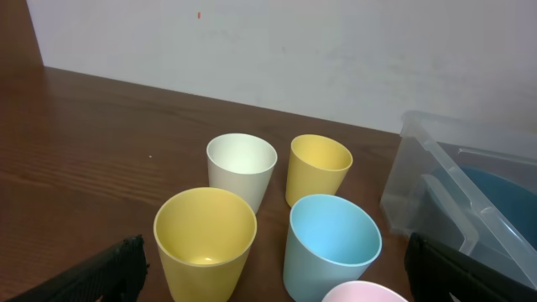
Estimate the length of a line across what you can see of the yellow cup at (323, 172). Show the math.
Real size ≈ 6.4 cm
Edges: (289, 169), (345, 175)
Size in the image = √((345 - 289)² + (175 - 169)²) = 56 px
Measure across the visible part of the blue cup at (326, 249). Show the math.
Real size ≈ 7.4 cm
Edges: (286, 245), (378, 255)
Size in the image = √((378 - 286)² + (255 - 245)²) = 93 px
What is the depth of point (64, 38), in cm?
56.5
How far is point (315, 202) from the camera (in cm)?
25.8
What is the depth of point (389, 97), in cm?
55.6
